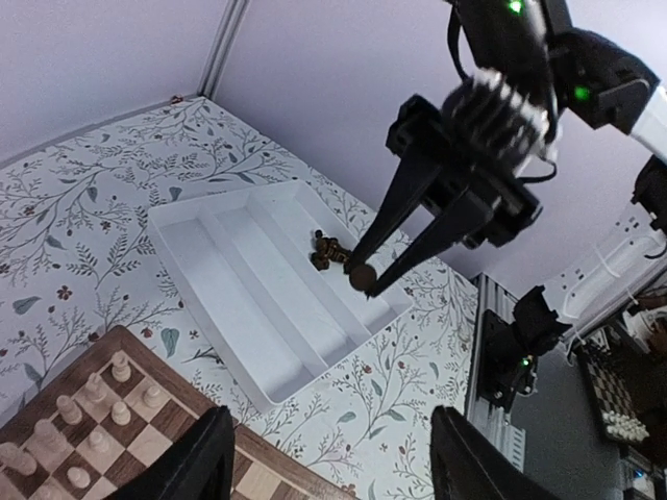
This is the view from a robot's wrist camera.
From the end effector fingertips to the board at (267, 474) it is 22.2 cm.
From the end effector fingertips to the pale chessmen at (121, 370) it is 23.2 cm.
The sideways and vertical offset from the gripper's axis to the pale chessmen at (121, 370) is 17.1 cm left and 10.9 cm down.
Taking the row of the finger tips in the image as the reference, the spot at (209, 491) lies below it.
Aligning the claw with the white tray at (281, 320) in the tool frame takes 5.5 cm left and 15.2 cm down.
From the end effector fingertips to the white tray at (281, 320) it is 29.6 cm.
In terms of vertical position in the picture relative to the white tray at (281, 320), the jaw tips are further down.
